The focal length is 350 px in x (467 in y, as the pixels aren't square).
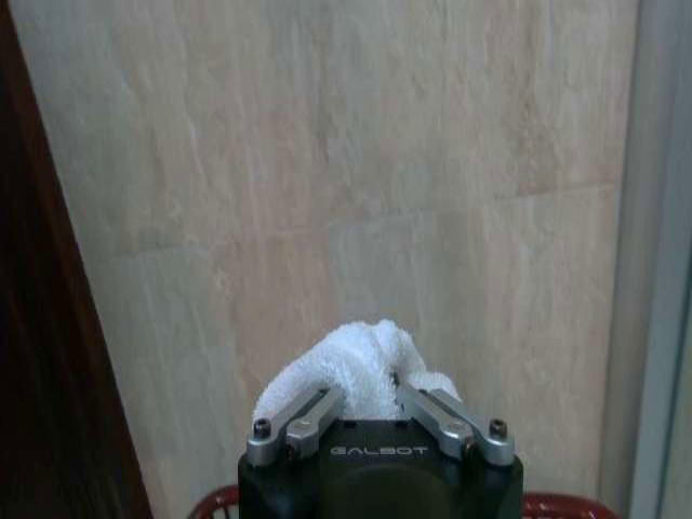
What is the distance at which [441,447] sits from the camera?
5.05 inches

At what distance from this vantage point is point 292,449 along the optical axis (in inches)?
4.81
